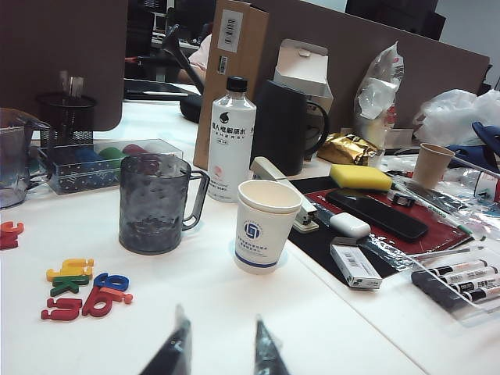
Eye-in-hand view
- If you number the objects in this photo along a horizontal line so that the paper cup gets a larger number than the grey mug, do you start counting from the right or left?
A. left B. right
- A
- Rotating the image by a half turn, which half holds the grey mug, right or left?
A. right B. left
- A
